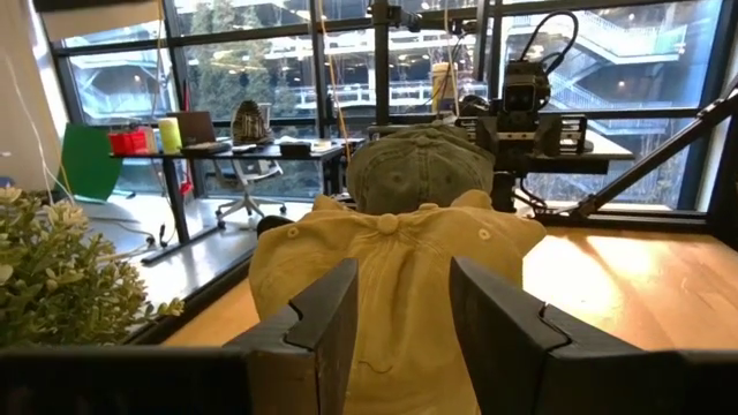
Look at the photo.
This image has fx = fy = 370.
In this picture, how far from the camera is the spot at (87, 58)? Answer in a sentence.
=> In camera coordinates, the spot at (87, 58) has a depth of 433.8 centimetres.
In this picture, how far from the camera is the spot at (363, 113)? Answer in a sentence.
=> In camera coordinates, the spot at (363, 113) has a depth of 356.1 centimetres.
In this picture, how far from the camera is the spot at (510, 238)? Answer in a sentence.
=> In camera coordinates, the spot at (510, 238) has a depth of 26.3 centimetres.
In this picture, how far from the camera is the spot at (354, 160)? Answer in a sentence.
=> In camera coordinates, the spot at (354, 160) has a depth of 48.7 centimetres.
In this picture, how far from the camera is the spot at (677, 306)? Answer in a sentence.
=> In camera coordinates, the spot at (677, 306) has a depth of 43.9 centimetres.
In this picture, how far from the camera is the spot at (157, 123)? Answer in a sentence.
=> In camera coordinates, the spot at (157, 123) has a depth of 242.2 centimetres.
